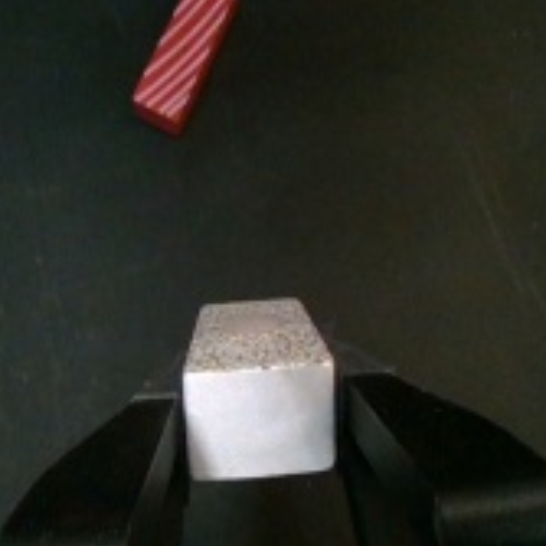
[request] I need the actual distance from the point at 413,165 to the point at 53,400, not the on-screen one. I need it in meters. Just the number.
[reply] 0.200
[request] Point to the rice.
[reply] No rice in view.
[request] Locate the table with one point.
[reply] 21,295
